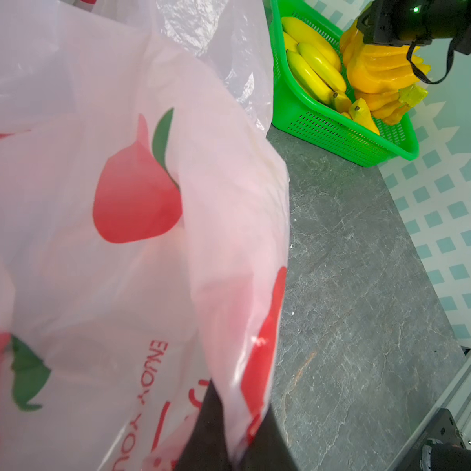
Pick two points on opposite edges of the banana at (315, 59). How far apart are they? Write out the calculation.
Real size: about 12.4 cm
Edges: (300, 42), (344, 91)
Size in the image = sqrt((344 - 300)^2 + (91 - 42)^2) = 66 px
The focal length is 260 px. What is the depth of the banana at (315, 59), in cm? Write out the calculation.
Depth = focal length * real size / size in the image = 260 * 12.4 / 66 = 48.8 cm
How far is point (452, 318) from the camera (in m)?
0.612
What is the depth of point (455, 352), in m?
0.542
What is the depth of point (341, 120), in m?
0.435
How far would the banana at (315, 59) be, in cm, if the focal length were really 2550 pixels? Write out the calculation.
Depth = focal length * real size / size in the image = 2550 * 12.4 / 66 = 479.1 cm
